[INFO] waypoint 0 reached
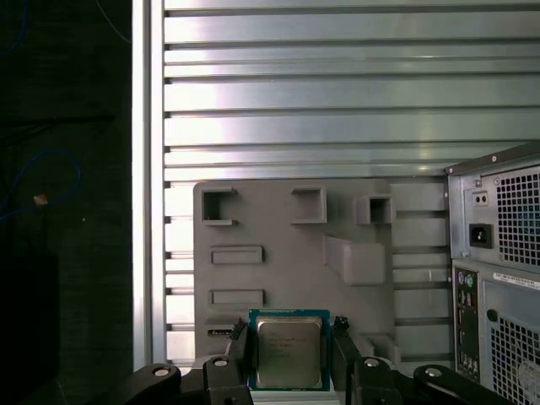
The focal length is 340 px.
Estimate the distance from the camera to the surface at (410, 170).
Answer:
0.378 m
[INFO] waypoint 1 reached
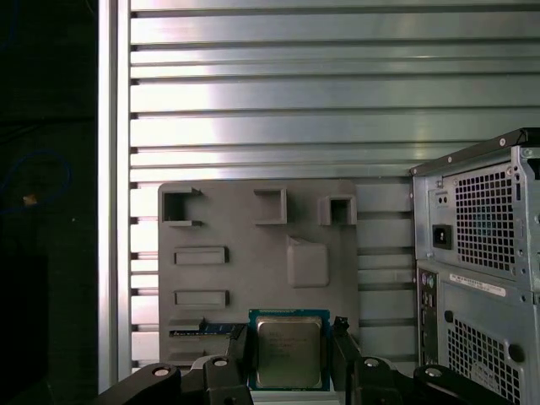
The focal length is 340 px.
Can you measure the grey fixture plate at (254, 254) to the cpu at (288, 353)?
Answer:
0.221 m
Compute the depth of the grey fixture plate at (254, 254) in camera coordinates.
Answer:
0.368 m
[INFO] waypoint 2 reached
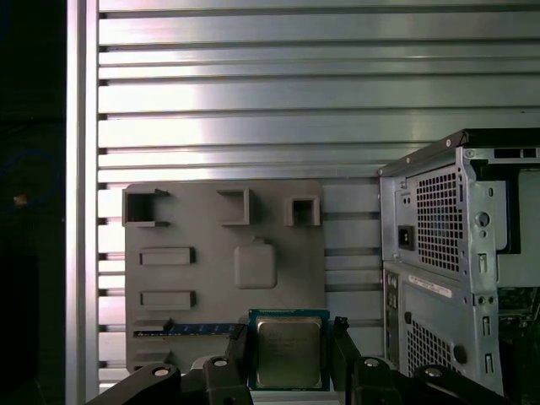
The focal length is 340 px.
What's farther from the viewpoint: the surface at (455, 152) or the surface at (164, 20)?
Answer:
the surface at (164, 20)
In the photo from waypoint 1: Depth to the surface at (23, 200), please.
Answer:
1.234 m
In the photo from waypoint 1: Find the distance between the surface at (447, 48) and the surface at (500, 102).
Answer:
0.087 m
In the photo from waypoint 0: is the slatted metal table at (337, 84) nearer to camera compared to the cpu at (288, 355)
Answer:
no
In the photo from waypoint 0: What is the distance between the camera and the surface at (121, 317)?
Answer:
1.215 m
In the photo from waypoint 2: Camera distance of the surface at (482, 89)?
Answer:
0.380 m
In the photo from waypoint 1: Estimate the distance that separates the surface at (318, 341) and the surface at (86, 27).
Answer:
1.512 m
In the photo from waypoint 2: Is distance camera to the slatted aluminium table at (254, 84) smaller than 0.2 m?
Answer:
no
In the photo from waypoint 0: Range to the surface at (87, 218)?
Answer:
1.232 m
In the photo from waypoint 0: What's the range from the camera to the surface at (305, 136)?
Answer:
0.381 m
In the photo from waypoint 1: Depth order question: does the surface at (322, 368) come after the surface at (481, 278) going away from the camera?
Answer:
no
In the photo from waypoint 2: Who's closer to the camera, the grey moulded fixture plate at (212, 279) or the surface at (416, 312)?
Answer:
the surface at (416, 312)
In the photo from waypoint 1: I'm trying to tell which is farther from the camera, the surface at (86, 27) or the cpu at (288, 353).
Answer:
the surface at (86, 27)
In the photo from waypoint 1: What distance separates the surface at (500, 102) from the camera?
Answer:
0.380 m
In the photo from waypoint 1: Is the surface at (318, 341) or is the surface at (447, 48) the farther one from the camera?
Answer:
the surface at (447, 48)
